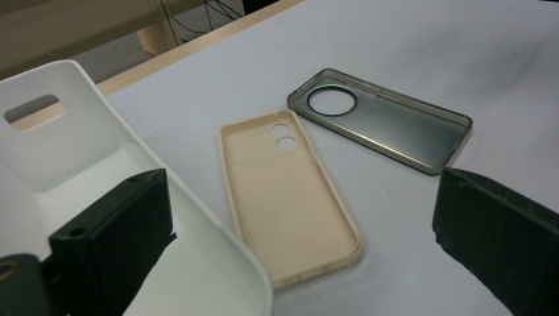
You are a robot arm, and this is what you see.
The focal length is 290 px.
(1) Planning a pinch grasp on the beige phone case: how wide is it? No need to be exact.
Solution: 86 millimetres
